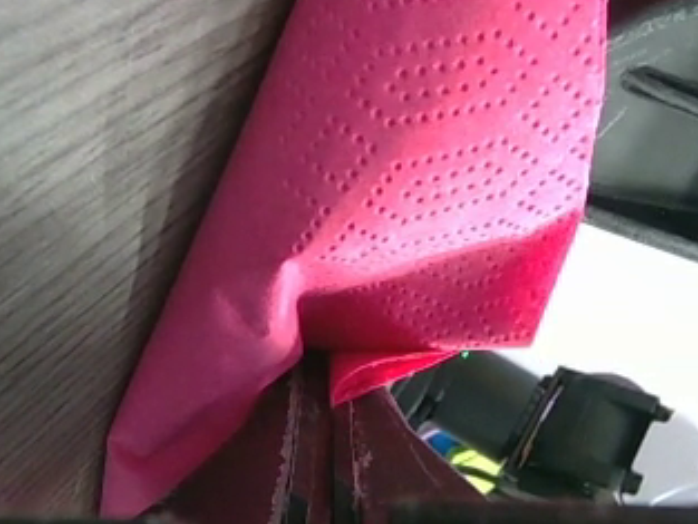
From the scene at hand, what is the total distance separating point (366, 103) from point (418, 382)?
1.471 ft

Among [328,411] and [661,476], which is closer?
[328,411]

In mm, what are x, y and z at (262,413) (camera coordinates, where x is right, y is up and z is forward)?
(-11, -19, 111)

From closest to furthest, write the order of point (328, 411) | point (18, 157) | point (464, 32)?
point (18, 157), point (464, 32), point (328, 411)

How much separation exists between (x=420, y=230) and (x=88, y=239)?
3.8cm

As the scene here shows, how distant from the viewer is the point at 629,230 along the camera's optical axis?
14.9 cm

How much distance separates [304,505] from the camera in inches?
3.20

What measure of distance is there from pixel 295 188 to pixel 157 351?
0.029 metres

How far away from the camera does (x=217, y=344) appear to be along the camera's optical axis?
4.19 inches

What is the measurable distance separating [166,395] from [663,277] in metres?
0.770

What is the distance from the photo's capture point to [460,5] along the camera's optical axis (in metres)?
0.091

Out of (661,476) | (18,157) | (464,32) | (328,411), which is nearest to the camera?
(18,157)

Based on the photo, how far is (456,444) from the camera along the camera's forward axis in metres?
0.554

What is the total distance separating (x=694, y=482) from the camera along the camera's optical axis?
0.478 m

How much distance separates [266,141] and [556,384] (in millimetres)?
483

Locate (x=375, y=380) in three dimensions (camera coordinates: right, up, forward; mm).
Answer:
(4, -16, 121)

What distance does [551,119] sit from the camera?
98mm

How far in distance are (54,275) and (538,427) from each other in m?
0.483

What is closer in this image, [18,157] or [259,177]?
[18,157]

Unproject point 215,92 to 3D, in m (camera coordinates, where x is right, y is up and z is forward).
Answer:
(-0.015, 0.018, 0.095)

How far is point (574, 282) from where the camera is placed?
855mm

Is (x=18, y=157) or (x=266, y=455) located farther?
(x=266, y=455)

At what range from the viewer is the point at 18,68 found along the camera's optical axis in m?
0.064
